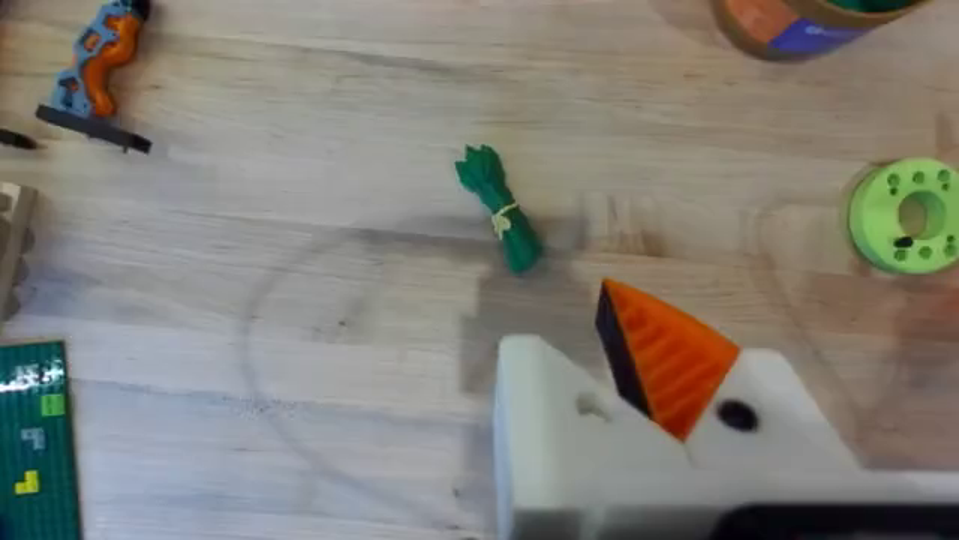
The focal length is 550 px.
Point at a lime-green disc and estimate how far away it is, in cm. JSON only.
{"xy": [917, 180], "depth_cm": 42.0}
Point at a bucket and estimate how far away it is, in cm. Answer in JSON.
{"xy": [781, 29], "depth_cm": 37.9}
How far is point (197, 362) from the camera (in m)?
0.427
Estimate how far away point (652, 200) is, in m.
0.432
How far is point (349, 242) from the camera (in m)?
0.428
